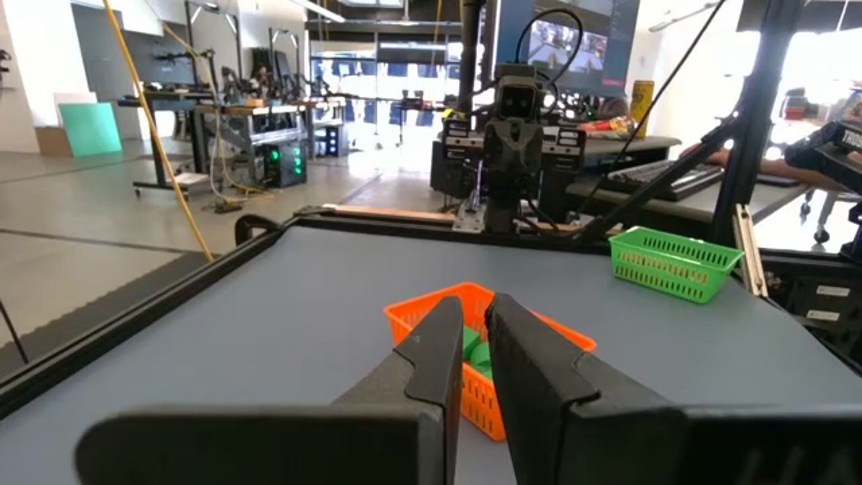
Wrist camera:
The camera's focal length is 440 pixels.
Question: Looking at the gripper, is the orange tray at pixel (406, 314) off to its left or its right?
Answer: left

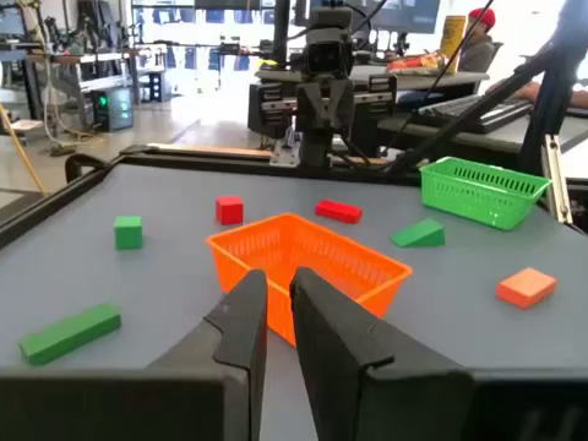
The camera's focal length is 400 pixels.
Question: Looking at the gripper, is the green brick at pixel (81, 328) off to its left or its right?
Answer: left

